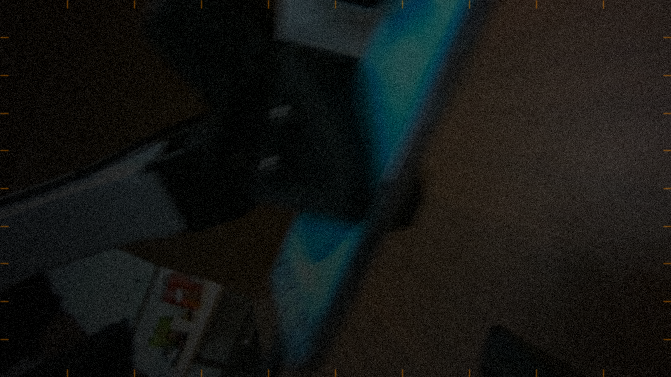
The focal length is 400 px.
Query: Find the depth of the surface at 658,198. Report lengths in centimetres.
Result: 24.8 cm
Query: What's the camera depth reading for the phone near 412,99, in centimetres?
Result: 10.5 cm
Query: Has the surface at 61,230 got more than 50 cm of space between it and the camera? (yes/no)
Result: No
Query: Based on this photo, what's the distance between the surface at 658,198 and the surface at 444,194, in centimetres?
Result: 20.3 cm
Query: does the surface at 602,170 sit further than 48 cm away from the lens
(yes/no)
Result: No
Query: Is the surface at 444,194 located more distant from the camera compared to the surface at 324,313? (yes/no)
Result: Yes
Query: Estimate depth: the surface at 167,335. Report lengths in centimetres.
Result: 213.2 cm
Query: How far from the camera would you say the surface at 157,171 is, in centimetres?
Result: 24.8 cm
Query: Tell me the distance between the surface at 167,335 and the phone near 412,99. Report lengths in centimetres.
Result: 239.0 cm
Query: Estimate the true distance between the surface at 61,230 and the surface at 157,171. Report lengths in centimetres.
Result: 9.0 cm
